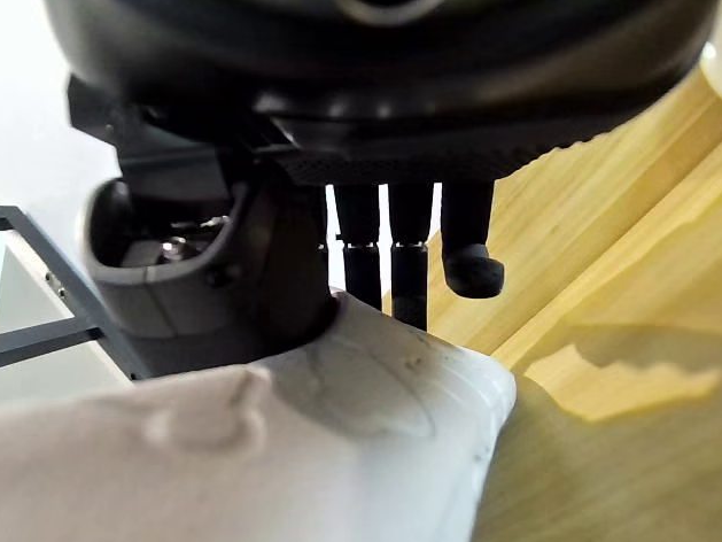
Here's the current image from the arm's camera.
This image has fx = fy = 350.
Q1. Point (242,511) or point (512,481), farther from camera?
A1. Point (512,481)

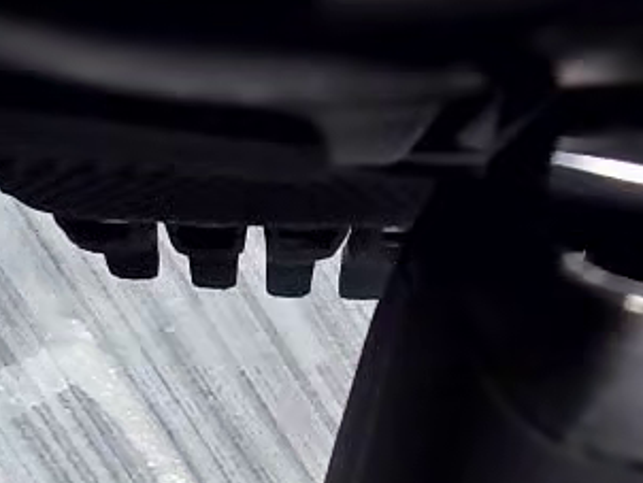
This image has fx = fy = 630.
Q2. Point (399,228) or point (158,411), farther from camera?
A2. Point (158,411)

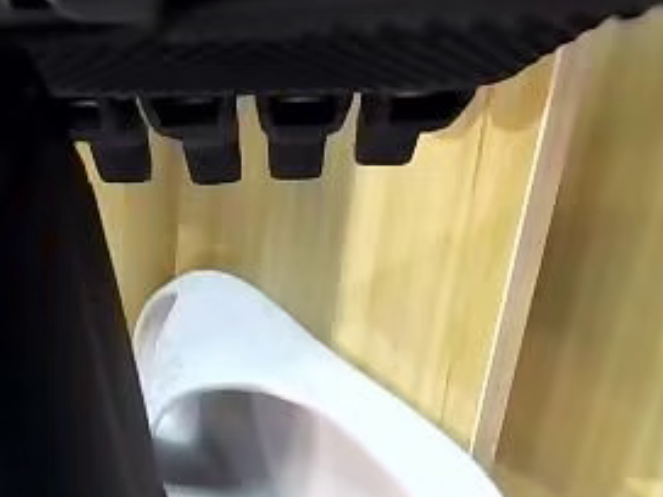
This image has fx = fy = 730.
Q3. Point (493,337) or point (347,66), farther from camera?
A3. Point (493,337)

